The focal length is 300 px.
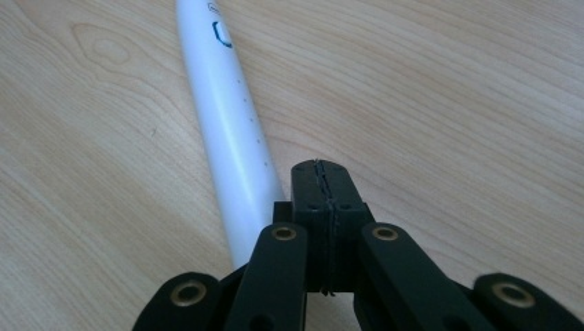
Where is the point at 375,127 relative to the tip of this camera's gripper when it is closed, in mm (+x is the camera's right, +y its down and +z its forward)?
(30, -24, 28)

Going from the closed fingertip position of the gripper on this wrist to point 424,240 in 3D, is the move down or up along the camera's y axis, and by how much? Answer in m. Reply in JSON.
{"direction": "down", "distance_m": 0.024}

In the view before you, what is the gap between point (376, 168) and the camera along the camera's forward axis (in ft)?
0.435

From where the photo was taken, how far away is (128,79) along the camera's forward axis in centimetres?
15.4

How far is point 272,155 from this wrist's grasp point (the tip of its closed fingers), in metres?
0.032

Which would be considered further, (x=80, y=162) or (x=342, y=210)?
(x=80, y=162)

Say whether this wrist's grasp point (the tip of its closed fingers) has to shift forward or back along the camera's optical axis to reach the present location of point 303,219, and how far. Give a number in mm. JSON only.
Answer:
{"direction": "back", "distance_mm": 36}

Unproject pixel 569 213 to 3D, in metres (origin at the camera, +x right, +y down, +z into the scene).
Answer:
(0.115, 0.020, 0.123)

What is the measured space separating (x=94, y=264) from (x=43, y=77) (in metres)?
0.105

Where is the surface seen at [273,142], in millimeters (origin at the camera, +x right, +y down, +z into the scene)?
(-8, -10, 138)

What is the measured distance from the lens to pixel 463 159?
133 mm

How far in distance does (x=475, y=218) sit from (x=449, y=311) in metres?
0.091

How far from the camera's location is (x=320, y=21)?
16.5cm

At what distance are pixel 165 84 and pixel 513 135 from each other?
169 millimetres

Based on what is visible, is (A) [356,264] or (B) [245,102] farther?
(B) [245,102]

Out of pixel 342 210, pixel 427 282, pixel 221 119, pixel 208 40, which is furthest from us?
pixel 208 40

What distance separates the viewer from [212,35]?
0.476 ft

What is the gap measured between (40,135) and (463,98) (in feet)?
0.672

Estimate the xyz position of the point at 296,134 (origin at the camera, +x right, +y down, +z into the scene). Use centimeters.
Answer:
(0.2, -1.4, 14.0)

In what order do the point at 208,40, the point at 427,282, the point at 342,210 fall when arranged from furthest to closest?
the point at 208,40
the point at 342,210
the point at 427,282

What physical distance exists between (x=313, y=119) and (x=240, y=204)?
0.064 m

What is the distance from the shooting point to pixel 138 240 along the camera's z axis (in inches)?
4.85

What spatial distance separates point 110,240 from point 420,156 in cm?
13.8

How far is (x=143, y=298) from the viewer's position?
11.5 centimetres

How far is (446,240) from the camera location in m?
0.120

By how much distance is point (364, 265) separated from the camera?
0.067 metres

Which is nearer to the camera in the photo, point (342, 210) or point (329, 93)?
point (342, 210)
